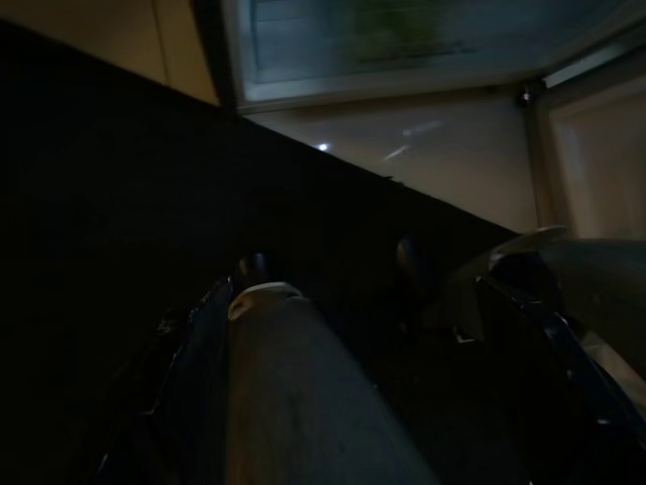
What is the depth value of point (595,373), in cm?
7.1
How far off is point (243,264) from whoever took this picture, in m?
0.627
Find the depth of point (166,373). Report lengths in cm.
7.1
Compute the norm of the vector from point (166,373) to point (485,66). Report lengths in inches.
26.1
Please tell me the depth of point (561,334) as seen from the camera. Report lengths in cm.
7.8
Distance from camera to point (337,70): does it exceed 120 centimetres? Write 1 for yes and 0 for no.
0
